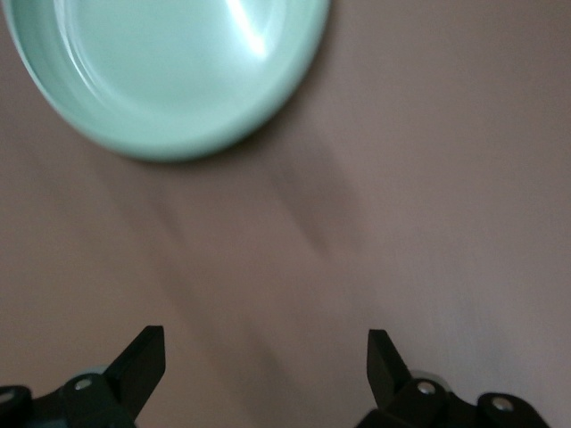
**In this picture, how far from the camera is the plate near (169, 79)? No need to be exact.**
22 cm

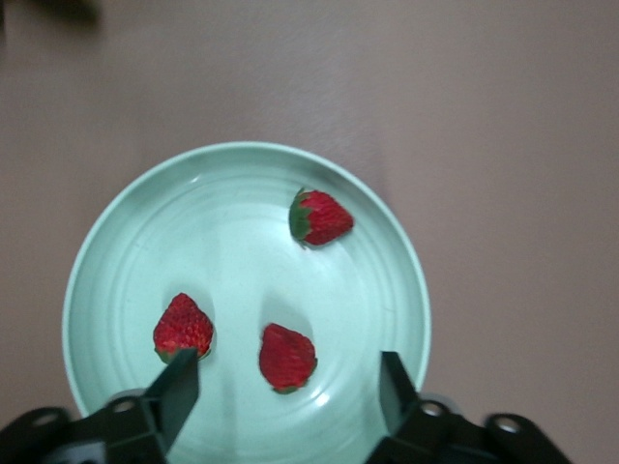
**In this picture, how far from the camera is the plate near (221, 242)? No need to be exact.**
22 cm

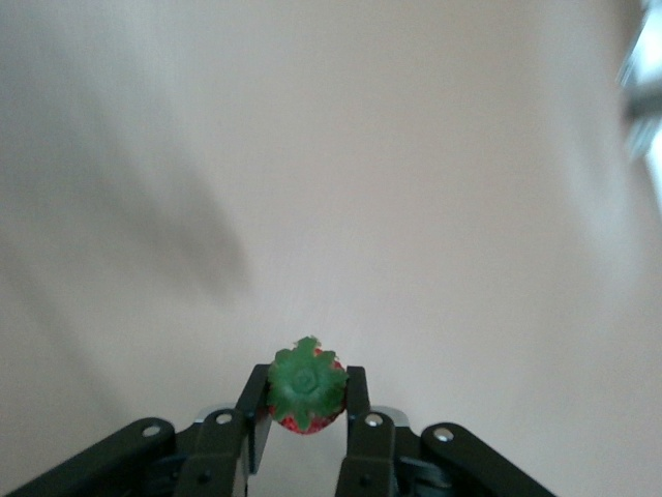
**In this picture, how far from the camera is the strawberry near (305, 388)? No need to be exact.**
14 cm

